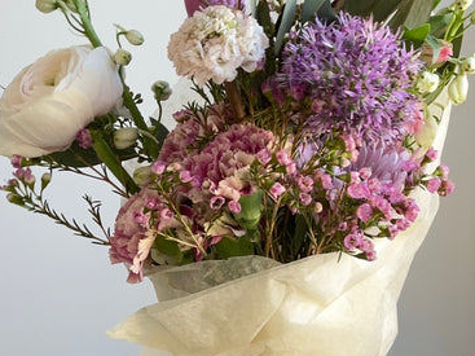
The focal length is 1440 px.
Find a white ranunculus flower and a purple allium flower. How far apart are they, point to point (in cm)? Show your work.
White ranunculus flower: pixel (55, 101), depth ≈ 93.7 cm
Purple allium flower: pixel (350, 79), depth ≈ 90.1 cm
Difference in the image plane ≈ 19.0 cm
Depth difference = 93.7 − 90.1 = 3.6 cm
Distance = √(difference in the image plane² + depth difference²) = √(19.0² + 3.6²) = 19.3 cm
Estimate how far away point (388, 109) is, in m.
0.911
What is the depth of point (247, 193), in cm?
92.0
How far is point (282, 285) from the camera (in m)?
0.963
